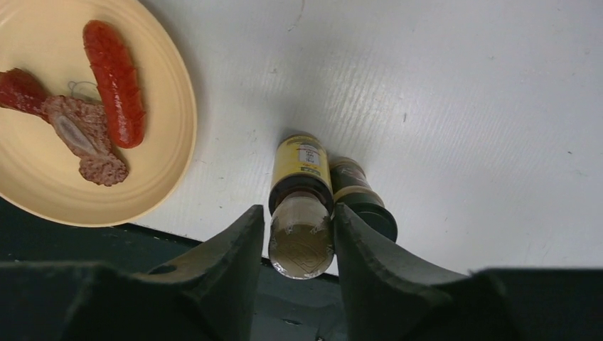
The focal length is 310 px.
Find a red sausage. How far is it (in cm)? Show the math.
Location: (107, 52)
Edges: (99, 21), (135, 146)
Size in the image = √((135 − 99)² + (146 − 21)²) = 130 px
Real size ≈ 9.3 cm
Distance = focal length × real size / size in the image = 310 × 9.3 / 130 = 22.2 cm
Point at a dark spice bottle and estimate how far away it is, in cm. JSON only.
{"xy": [353, 191], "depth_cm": 19.9}
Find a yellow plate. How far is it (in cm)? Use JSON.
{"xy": [45, 187], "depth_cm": 26.5}
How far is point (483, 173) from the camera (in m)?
0.279
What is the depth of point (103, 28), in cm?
22.1
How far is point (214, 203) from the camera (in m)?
0.287
